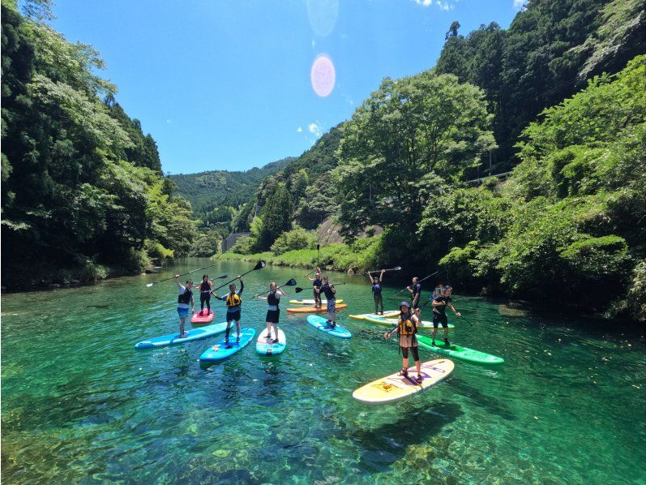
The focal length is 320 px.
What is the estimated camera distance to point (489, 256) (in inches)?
737

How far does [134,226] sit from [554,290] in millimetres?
35605

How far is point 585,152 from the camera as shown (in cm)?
1705

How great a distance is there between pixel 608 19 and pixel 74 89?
60.8 meters

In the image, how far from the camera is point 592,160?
51.0 ft

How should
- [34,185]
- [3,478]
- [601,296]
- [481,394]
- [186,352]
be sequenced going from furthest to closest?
1. [34,185]
2. [601,296]
3. [186,352]
4. [481,394]
5. [3,478]

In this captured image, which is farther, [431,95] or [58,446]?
[431,95]

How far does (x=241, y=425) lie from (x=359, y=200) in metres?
27.2

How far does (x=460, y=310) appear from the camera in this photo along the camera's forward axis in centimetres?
1721

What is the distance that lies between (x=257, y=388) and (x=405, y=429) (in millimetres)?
3893

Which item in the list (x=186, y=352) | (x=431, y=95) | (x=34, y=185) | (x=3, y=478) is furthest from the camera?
(x=431, y=95)

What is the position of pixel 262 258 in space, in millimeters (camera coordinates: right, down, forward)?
(-14512, 3782, 76525)

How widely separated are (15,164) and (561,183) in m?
34.4

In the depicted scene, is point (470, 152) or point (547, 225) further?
point (470, 152)

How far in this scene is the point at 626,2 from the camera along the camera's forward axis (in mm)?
33882

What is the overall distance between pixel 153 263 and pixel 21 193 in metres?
29.2

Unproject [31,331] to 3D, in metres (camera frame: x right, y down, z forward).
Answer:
(-11.74, 3.57, 12.89)

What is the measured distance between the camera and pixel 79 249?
98.1 feet

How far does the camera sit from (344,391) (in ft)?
27.1

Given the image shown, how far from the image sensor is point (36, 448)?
592 centimetres

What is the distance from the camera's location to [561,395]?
26.2 ft

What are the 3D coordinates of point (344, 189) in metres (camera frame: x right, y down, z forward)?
(2.20, -5.52, 33.21)

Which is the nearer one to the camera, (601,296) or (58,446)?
(58,446)
